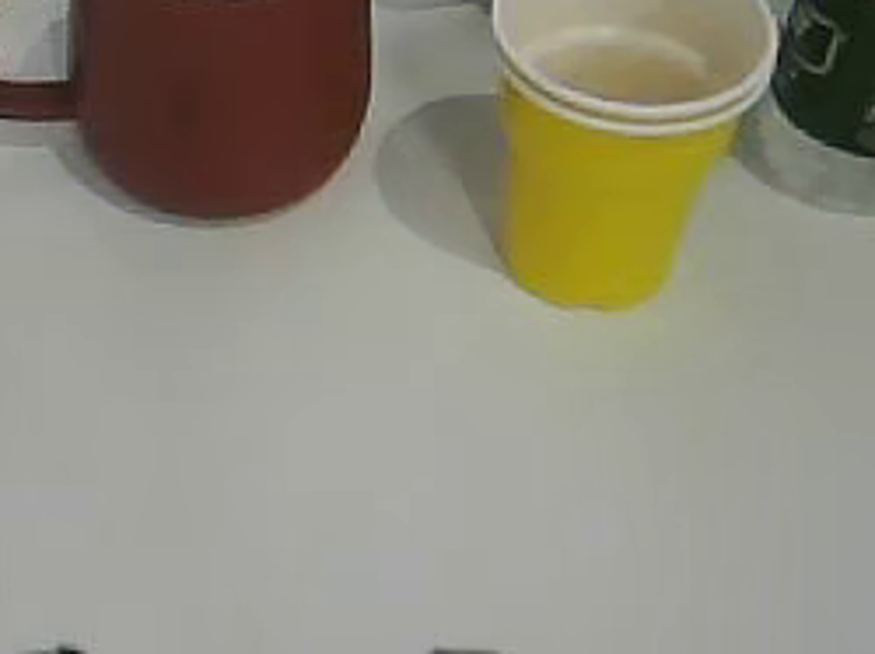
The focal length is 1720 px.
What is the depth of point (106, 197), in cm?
51.5
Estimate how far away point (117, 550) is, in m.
0.426
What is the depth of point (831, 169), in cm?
50.1
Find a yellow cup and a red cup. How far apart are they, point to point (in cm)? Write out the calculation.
Yellow cup: pixel (635, 40), depth ≈ 48.1 cm
Red cup: pixel (197, 75), depth ≈ 46.0 cm
Difference in the image plane ≈ 12.2 cm
Depth difference = 48.1 − 46.0 = 2.1 cm
Distance = √(difference in the image plane² + depth difference²) = √(12.2² + 2.1²) = 12.4 cm
